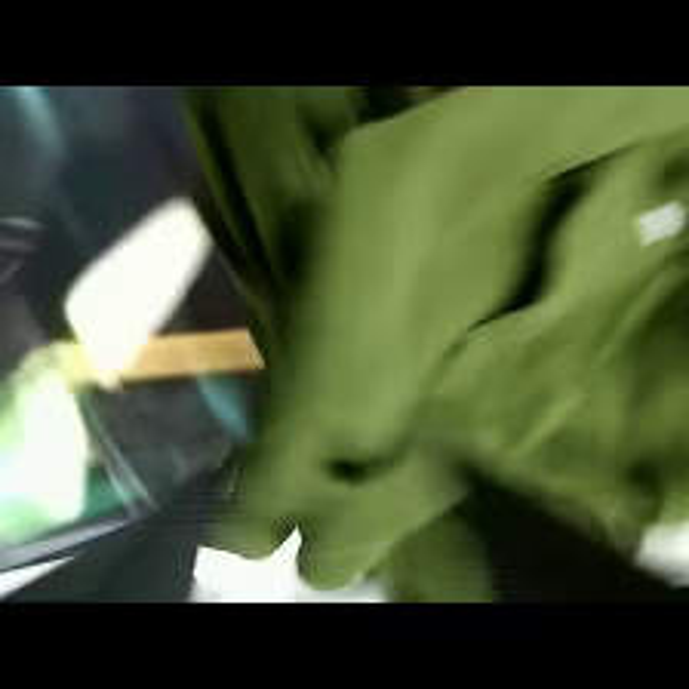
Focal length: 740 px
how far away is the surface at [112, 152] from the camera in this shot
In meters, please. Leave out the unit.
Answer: 0.31
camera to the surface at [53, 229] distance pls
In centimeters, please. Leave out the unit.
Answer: 30
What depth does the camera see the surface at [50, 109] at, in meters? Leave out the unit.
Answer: 0.29
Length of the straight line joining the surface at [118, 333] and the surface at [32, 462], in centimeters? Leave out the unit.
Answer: 7
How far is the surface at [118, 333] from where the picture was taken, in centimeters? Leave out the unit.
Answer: 32
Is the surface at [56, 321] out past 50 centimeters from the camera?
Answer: No
